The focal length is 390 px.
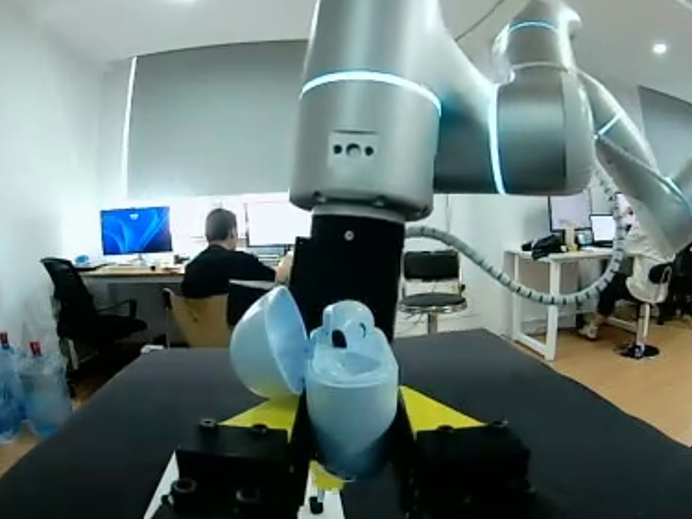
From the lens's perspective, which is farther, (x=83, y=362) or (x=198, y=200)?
(x=198, y=200)

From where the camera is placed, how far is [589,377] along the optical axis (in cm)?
186.2

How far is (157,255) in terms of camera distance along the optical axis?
8.528 feet

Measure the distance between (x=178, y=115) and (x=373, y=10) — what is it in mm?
3019

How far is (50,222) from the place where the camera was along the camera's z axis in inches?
82.64

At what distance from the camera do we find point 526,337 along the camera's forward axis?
2.62m

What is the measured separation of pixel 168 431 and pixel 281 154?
2.63 meters

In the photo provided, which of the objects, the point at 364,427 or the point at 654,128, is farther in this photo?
the point at 654,128

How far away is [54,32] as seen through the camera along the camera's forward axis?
1823 millimetres

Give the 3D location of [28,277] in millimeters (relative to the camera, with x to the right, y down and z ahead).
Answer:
(-2006, 141, 1853)

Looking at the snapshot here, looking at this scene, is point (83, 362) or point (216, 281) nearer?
point (216, 281)

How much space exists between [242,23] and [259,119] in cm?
76.5

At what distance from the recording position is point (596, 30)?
7.048ft

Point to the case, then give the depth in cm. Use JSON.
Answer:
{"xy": [347, 388], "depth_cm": 9.5}

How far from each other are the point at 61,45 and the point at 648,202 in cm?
329.3

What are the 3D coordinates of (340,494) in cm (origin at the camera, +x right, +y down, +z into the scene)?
(-0.5, 19.7, 28.5)

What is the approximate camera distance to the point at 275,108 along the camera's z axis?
278.8 centimetres

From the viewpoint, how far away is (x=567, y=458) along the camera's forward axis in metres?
0.29
